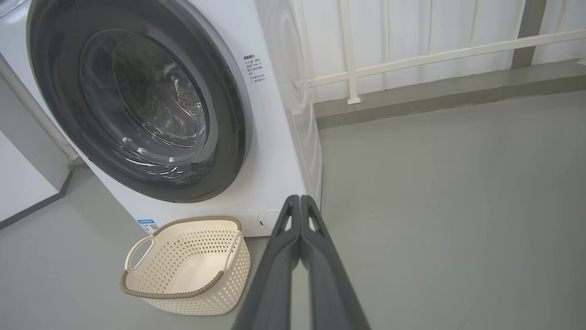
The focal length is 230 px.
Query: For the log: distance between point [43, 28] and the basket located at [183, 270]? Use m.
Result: 0.629 meters.
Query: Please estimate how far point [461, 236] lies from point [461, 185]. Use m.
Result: 0.196 meters.
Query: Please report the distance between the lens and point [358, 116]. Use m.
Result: 1.160 meters.
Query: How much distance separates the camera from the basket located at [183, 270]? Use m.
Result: 0.648 meters.
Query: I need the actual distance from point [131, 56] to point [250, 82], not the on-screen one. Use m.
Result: 0.271 meters.
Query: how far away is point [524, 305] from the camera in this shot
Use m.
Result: 0.375 meters.
